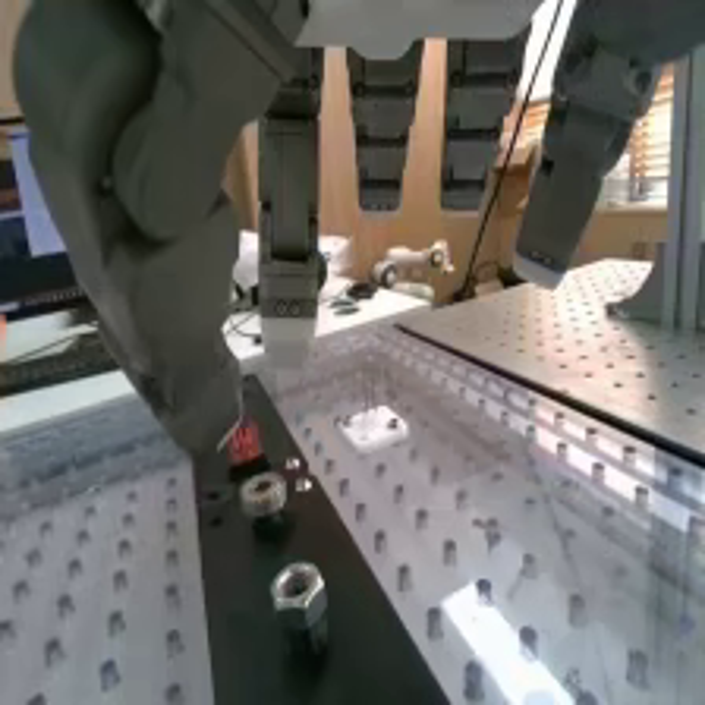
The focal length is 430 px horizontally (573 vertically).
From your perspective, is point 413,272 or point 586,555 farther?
point 413,272

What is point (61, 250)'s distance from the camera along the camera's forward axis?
957mm

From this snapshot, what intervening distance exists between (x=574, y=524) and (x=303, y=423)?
199 mm

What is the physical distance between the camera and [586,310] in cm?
48.2

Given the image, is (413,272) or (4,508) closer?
(4,508)

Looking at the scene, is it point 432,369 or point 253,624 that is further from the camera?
point 432,369

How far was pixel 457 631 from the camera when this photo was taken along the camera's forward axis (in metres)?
0.16

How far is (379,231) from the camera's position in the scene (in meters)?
2.89

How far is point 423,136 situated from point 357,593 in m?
3.07

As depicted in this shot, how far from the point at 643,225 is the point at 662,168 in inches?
12.39

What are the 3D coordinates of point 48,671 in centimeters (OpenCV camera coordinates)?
(-12.6, 9.9, 17.6)

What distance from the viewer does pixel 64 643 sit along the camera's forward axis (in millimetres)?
187

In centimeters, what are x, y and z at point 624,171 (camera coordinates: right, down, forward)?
(160.6, -81.2, 256.6)

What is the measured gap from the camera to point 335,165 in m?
2.69

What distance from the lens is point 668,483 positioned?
21.6cm

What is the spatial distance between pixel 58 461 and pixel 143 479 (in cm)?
10.5

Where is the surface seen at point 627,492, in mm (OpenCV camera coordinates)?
(136, 54, 215)

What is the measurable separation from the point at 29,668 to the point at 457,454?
224 mm

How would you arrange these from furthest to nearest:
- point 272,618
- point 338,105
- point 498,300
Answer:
1. point 338,105
2. point 498,300
3. point 272,618

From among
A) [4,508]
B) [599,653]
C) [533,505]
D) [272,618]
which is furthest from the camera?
[4,508]

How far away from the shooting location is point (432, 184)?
3.05 meters

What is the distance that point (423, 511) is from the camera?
0.23m

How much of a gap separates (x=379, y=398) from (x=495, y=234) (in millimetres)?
3304
